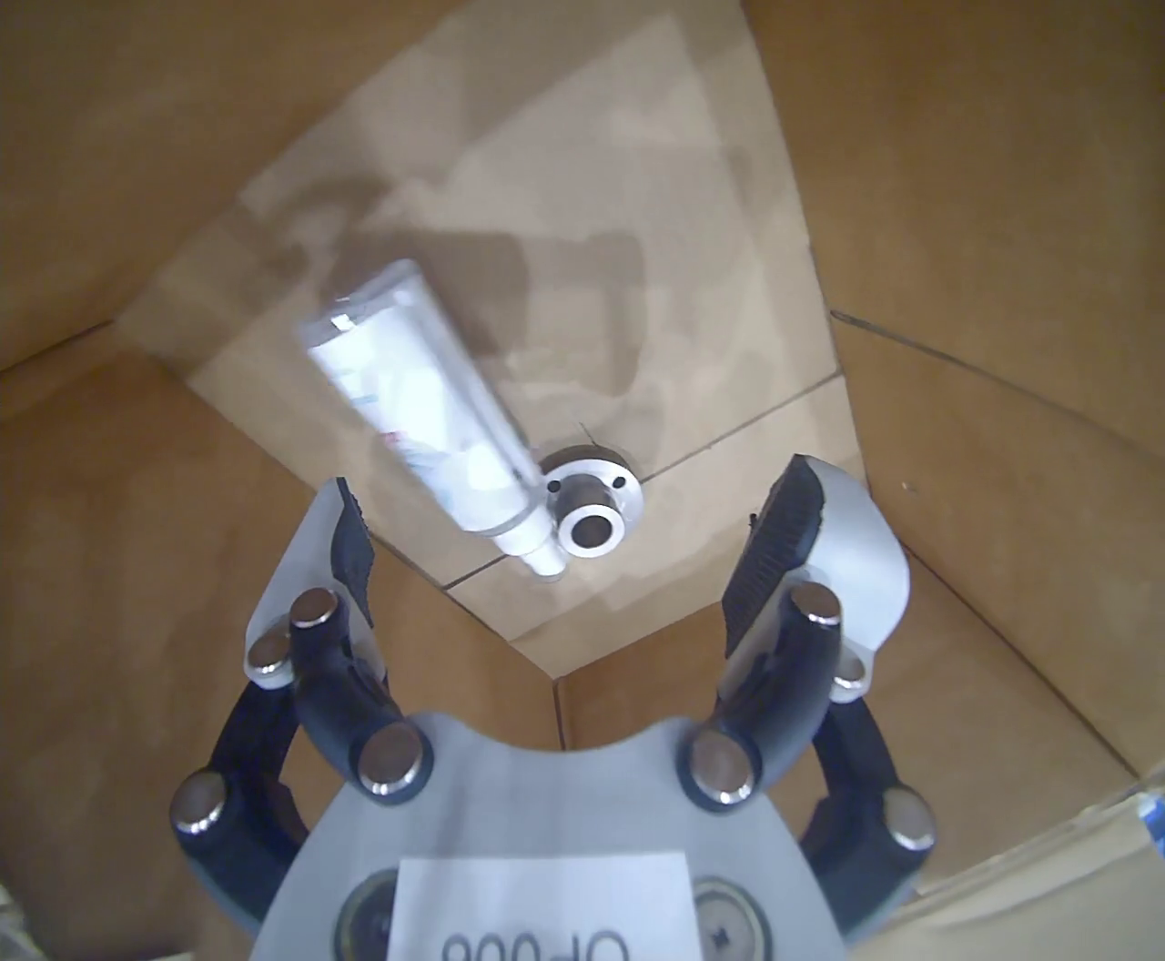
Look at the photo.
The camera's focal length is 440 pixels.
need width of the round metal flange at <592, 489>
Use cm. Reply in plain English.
The real width of the round metal flange at <592, 489> is roughly 4.4 cm.
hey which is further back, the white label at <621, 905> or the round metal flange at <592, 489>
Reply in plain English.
Of the white label at <621, 905> and the round metal flange at <592, 489>, the camera is farther from the round metal flange.
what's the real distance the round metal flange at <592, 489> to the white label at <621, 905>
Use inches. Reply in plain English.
The Euclidean distance from the round metal flange at <592, 489> to the white label at <621, 905> measures 6.0 in.
